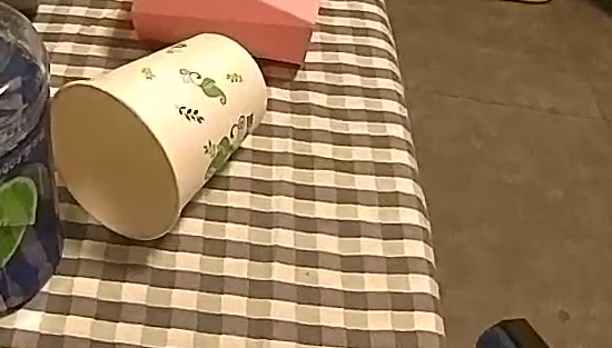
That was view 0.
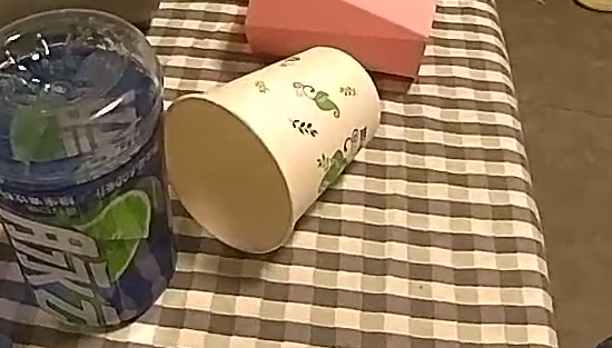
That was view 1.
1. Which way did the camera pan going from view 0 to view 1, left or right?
left
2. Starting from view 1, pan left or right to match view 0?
right
